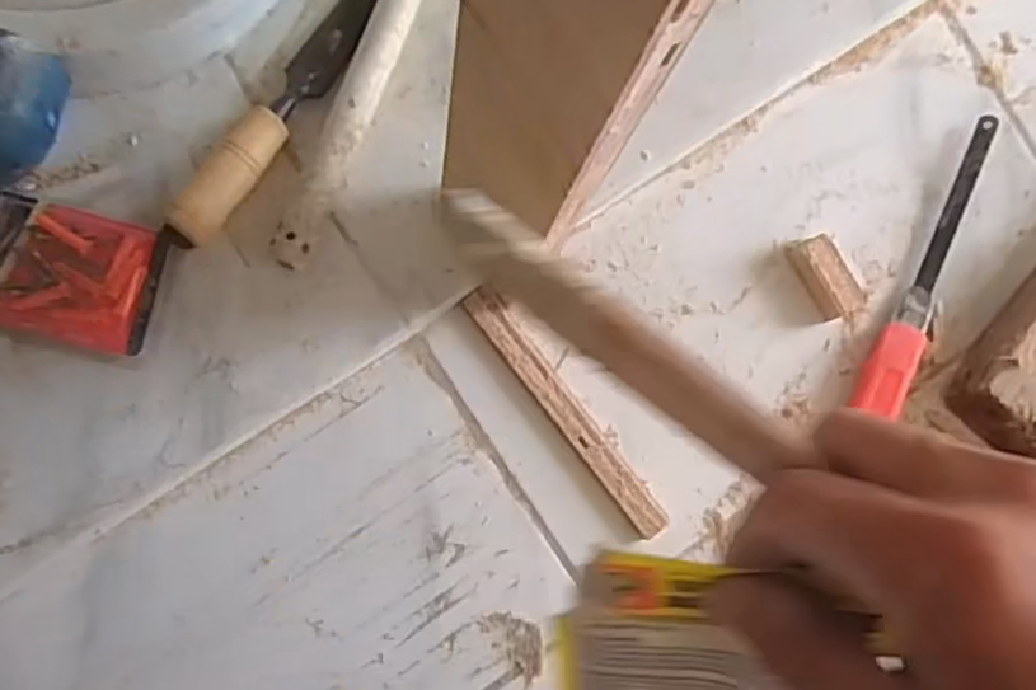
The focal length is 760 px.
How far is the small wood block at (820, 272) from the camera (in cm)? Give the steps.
Edge pixels: (803, 238), (853, 318)
Physical size: about 5.9 cm
Size in pixels = sqrt((853 - 803)^2 + (318 - 238)^2) = 94 px
Distance = focal length * physical size / size in pixels = 760 * 5.9 / 94 = 47.7 cm
